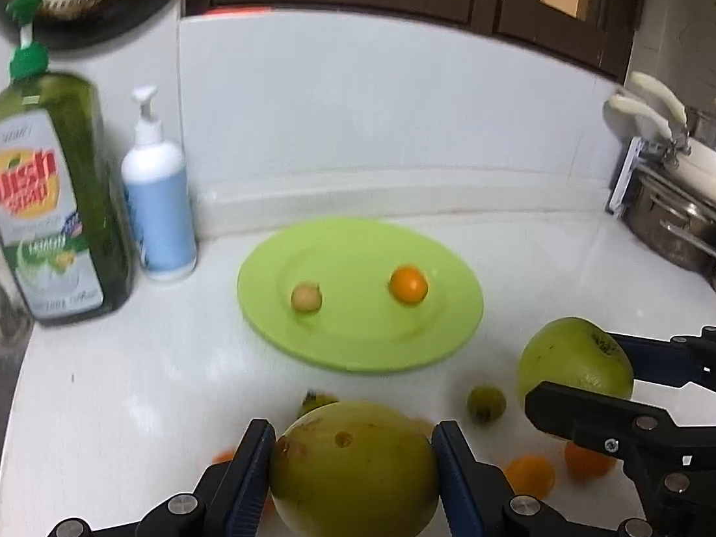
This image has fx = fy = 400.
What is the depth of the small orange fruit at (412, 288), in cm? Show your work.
True span ≈ 3.6 cm
Edges: (393, 272), (424, 298)
Apparent span = √((424 - 393)² + (298 - 272)²) = 40 px
Depth = focal length × true span / apparent span = 400 × 3.6 / 40 = 36.0 cm
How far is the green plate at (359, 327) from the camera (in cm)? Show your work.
True span ≈ 21.6 cm
Edges: (237, 280), (482, 311)
Apparent span = √((482 - 237)² + (311 - 280)²) = 247 px
Depth = focal length × true span / apparent span = 400 × 21.6 / 247 = 35.0 cm
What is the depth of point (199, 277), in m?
0.373
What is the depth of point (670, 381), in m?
0.129
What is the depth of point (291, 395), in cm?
27.8
